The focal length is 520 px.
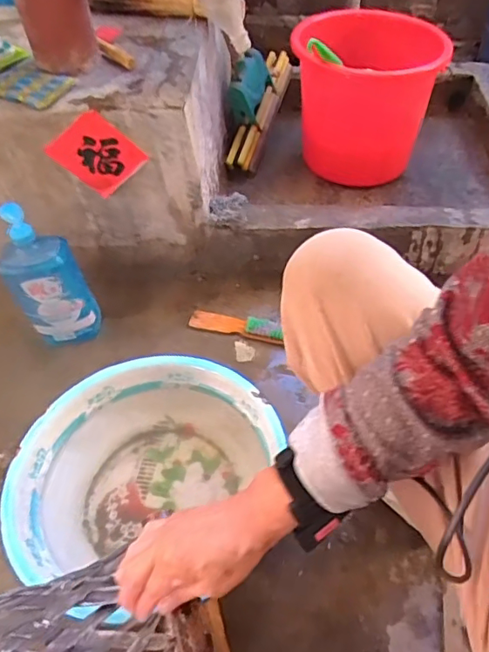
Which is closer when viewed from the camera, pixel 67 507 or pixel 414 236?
pixel 67 507

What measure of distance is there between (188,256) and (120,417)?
14.98 inches

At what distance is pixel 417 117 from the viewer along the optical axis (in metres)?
1.10

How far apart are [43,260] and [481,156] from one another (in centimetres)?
108.0

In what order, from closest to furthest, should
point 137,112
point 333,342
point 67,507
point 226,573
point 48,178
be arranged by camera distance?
1. point 226,573
2. point 333,342
3. point 67,507
4. point 137,112
5. point 48,178

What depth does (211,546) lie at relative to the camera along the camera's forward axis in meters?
0.42

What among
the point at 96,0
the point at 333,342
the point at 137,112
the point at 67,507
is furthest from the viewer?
the point at 96,0

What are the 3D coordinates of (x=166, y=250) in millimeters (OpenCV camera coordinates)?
(-154, -152, 1072)

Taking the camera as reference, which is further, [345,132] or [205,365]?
[345,132]

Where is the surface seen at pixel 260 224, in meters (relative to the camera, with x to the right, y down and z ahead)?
(0.033, -0.197, 1.016)

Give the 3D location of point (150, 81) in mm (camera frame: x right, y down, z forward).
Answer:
(-159, -422, 922)

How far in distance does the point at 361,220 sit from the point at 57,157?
1.819 ft

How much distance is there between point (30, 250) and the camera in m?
0.89

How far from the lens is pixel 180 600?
0.45 meters

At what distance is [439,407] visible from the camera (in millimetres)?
386

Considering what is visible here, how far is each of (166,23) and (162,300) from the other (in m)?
0.55

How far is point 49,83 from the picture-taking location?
90.3 cm

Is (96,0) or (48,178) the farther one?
(96,0)

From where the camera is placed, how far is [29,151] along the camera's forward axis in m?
0.92

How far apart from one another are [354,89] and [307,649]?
3.271 ft

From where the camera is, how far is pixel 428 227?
980 mm

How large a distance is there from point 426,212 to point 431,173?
0.34 metres

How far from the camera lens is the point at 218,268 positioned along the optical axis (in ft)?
3.60
